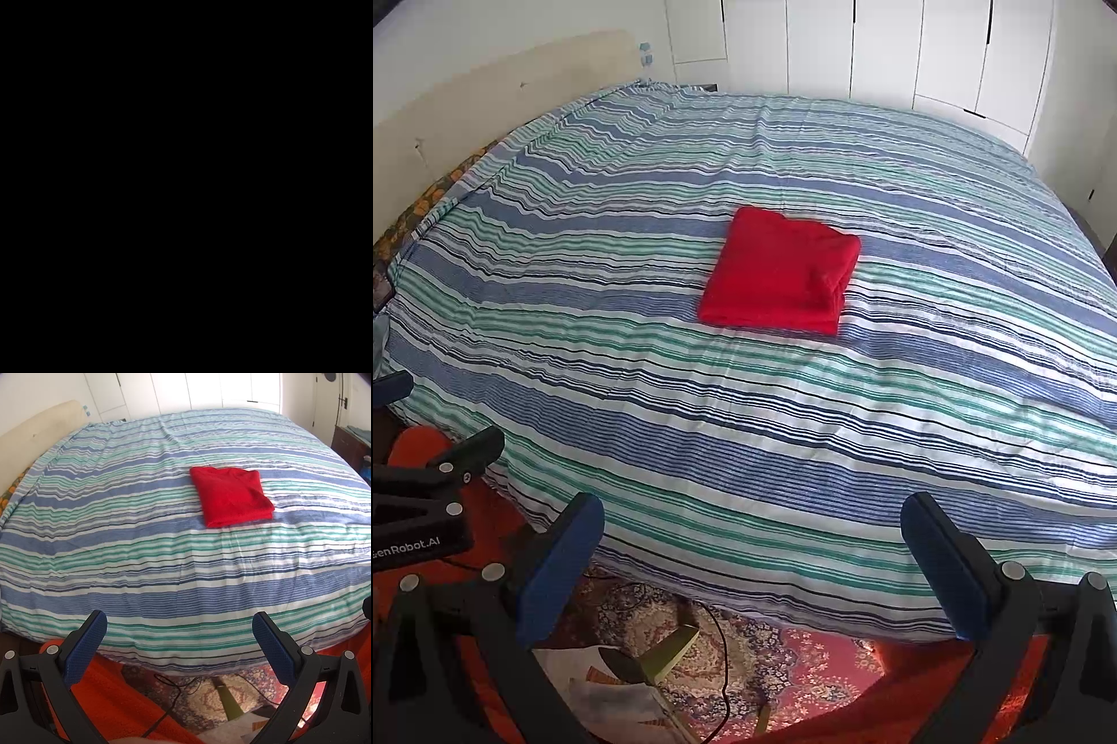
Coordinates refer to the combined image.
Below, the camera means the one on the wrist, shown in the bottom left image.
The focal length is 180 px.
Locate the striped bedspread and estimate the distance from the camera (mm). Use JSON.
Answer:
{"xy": [123, 550], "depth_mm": 406}

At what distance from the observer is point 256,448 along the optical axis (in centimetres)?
60.5

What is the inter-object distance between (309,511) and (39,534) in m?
0.871

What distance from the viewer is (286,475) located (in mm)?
485

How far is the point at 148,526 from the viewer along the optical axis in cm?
44.2

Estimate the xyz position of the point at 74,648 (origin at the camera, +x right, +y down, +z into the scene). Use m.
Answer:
(-0.056, 0.046, 0.067)

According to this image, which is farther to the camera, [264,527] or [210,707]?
[210,707]

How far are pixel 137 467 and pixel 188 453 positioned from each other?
0.215 metres

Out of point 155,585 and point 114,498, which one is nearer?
point 155,585

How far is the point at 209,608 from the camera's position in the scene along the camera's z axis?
0.984ft

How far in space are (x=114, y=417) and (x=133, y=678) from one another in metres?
2.589

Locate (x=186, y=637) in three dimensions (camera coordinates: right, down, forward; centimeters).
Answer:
(0.3, 13.4, 27.7)

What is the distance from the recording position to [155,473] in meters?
0.580

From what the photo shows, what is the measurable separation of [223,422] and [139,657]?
4.053ft

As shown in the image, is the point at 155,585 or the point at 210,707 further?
the point at 210,707

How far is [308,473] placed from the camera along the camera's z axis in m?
0.481

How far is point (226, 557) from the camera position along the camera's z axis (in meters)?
0.352

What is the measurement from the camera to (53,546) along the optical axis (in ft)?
1.482

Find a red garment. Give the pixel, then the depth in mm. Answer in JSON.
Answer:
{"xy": [230, 495], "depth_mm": 406}
